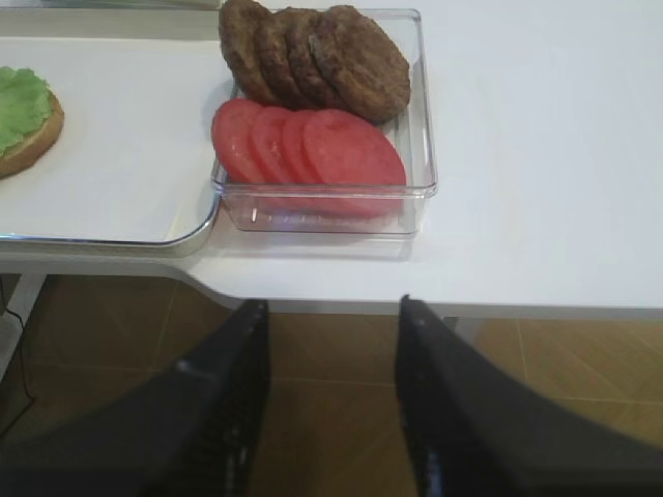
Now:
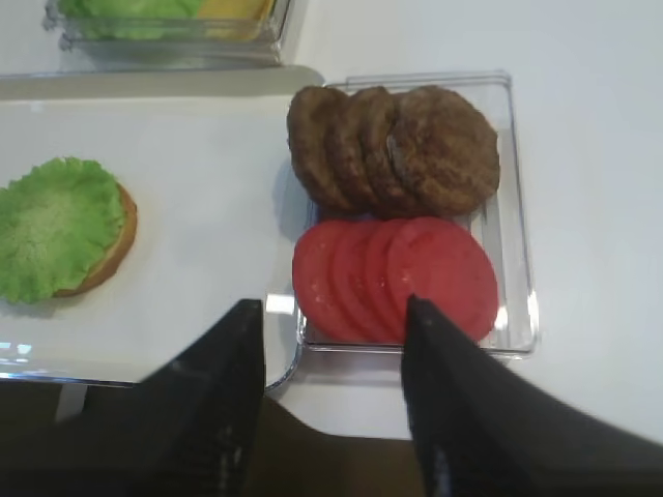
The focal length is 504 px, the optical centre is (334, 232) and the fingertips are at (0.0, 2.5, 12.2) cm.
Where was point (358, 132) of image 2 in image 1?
[284, 32]
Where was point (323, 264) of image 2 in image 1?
[242, 128]
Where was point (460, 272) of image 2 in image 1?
[372, 157]
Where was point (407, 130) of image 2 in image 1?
[328, 28]
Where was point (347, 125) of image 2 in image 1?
[274, 25]
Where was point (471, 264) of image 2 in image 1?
[383, 154]
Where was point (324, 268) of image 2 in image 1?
[244, 132]
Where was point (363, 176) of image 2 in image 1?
[286, 67]
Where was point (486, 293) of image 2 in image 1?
[396, 178]
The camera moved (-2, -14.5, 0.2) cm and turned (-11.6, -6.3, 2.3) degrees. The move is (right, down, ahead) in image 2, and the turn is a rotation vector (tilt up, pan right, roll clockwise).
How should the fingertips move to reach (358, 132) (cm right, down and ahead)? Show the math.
Match in image 1: (284, 32)
Lens distortion: small
Corrected for the turn = (284, 32) rotated by (11.6, 6.3, -2.3) degrees = (326, -95)
Shift in y = -95 - 132 = -227 px
Pixels from centre = -95 - 232 = -327 px
Depth = (focal length * move down - pixels from centre * move ahead) / shift = (504 * (-14.5) - (-327) * 0.2) / (-227) = (-7308 - (-65.4)) / (-227) = -7242.6 / (-227) = 31.9 cm
Right of the camera = (x - centre x) * depth / focal length = (358 - 334) * 31.9 / 504 = 1.5 cm
Down from the camera = (y - centre y) * depth / focal length = (132 - 232) * 31.9 / 504 = -6.3 cm
From the fingertips = (right, down, depth) - fingertips = (1.5, -6.3, 31.9) - (0.0, 2.5, 12.2) = (1.5, -8.8, 19.7) cm
If I closed now, would that point be between the fingertips? no
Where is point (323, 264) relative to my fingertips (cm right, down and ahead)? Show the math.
Match in image 1: (242, 128)
Lens distortion: small
Corrected for the turn = (242, 128) rotated by (11.6, 6.3, -2.3) degrees = (288, 21)
Shift in y = 21 - 264 = -243 px
Pixels from centre = 21 - 232 = -211 px
Depth = (focal length * move down - pixels from centre * move ahead) / shift = (504 * (-14.5) - (-211) * 0.2) / (-243) = (-7308 - (-42.2)) / (-243) = -7265.8 / (-243) = 29.9 cm
Right of the camera = (x - centre x) * depth / focal length = (323 - 334) * 29.9 / 504 = -0.7 cm
Down from the camera = (y - centre y) * depth / focal length = (264 - 232) * 29.9 / 504 = 1.9 cm
From the fingertips = (right, down, depth) - fingertips = (-0.7, 1.9, 29.9) - (0.0, 2.5, 12.2) = (-0.7, -0.6, 17.7) cm
If I closed now, would that point be between the fingertips? no
